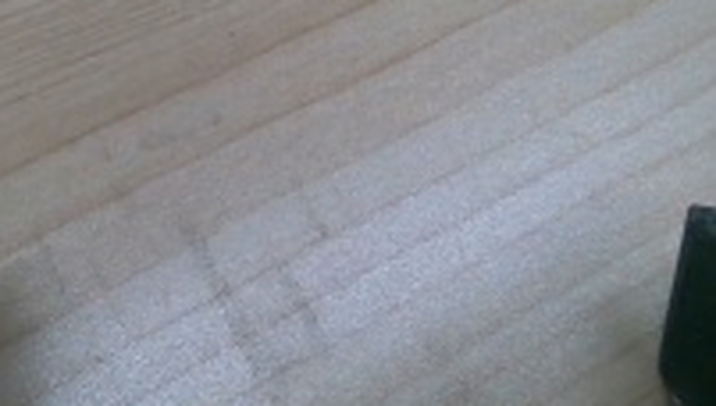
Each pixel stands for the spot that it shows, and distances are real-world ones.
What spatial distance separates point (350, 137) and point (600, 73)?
40 millimetres

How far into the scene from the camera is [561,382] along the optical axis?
10.4 centimetres

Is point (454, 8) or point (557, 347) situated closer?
point (557, 347)

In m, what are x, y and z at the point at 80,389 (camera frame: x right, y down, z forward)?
(-0.035, 0.024, 0.094)

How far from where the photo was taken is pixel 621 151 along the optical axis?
119 millimetres

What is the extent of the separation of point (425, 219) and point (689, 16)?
0.057 metres

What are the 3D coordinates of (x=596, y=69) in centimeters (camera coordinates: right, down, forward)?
(3.5, -2.0, 12.5)

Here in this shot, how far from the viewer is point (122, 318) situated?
99 mm

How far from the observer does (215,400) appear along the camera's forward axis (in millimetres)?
96

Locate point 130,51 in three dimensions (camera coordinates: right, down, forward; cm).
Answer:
(-3.5, -2.3, 11.5)

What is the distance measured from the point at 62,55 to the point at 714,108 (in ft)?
0.324

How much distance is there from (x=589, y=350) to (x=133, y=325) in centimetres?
6.0

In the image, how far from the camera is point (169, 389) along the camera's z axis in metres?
0.096

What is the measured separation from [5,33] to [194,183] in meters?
0.040

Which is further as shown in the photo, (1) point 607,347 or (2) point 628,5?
(2) point 628,5

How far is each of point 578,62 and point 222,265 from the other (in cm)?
6.3

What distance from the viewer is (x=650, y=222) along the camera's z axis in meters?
0.115

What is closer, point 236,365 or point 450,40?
point 236,365

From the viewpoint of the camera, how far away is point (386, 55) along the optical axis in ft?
0.396

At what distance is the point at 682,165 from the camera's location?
4.71 inches

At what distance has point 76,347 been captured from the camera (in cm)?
9.6
